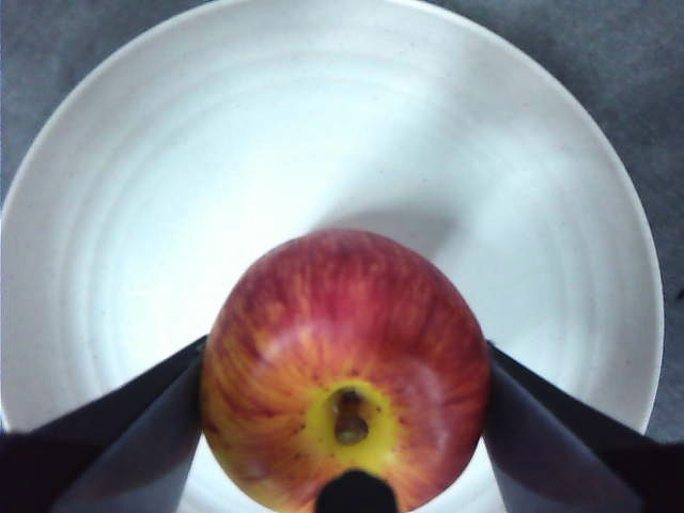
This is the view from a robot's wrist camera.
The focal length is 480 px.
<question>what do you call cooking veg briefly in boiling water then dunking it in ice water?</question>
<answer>blanching</answer>
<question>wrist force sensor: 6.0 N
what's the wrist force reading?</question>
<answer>6.0 N</answer>
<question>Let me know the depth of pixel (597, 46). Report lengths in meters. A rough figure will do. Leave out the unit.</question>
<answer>0.16</answer>
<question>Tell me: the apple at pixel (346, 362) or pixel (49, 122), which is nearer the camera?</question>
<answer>apple at pixel (346, 362)</answer>
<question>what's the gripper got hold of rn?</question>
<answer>a red and yellow apple</answer>
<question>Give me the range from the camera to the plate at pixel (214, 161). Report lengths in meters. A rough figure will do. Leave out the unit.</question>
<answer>0.16</answer>
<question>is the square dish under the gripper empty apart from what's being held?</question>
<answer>The dish is round, not square, and nothing else is visible in it.</answer>
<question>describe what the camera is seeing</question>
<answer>A red and yellow apple is between dark gripper fingers over a round white dish on a dark grey surface.</answer>
